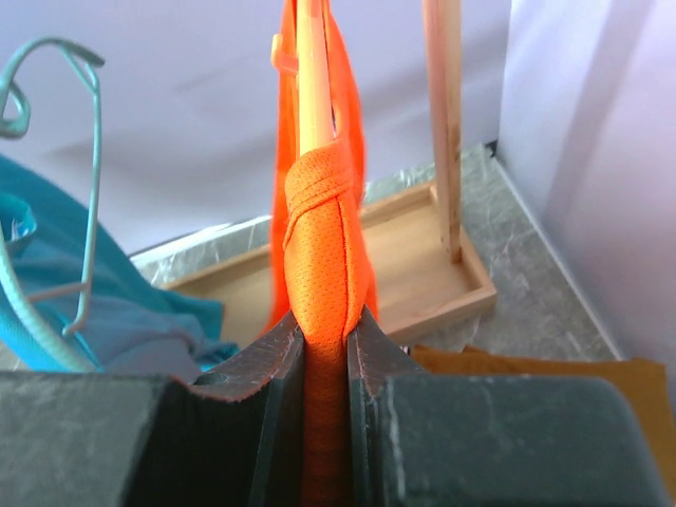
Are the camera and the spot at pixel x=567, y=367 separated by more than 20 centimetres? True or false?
true
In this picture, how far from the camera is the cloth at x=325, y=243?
10.8 centimetres
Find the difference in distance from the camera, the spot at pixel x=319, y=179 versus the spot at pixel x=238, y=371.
3.5 centimetres
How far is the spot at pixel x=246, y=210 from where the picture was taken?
85.0 centimetres
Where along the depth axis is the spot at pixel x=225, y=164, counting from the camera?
73.9 centimetres
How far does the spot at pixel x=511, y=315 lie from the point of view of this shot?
62.5 centimetres
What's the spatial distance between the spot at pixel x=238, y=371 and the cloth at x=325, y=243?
4.1 centimetres
